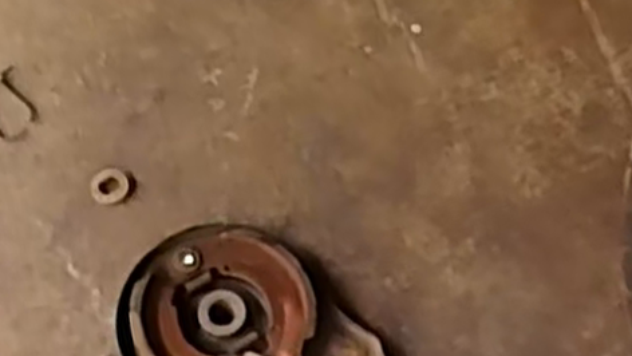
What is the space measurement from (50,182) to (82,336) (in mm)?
107

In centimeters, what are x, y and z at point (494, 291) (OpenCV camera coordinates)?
(11.2, 7.1, 63.5)

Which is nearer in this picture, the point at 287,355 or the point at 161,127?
the point at 287,355

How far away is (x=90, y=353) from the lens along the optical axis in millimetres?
597

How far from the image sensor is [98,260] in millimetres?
625

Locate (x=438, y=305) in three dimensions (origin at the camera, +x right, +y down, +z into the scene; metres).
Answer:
(0.076, 0.080, 0.628)

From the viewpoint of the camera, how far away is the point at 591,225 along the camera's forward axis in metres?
0.661

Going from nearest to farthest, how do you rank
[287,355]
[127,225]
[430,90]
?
[287,355] < [127,225] < [430,90]

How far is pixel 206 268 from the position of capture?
606mm

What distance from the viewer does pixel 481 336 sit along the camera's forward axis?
0.621 m

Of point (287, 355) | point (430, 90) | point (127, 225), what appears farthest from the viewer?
point (430, 90)

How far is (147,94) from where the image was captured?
68.0 cm

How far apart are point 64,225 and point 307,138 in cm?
16.9

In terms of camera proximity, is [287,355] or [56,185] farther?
[56,185]

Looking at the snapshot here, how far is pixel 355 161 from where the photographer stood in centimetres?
67.3

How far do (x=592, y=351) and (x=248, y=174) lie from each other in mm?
243

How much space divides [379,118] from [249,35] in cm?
10.9

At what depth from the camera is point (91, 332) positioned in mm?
602

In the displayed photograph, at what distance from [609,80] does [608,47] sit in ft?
0.098

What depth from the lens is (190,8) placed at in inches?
28.09

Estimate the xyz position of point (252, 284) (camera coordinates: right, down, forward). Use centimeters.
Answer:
(-3.8, 6.4, 60.3)

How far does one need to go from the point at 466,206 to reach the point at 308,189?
0.104 metres

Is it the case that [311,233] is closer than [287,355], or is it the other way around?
[287,355]
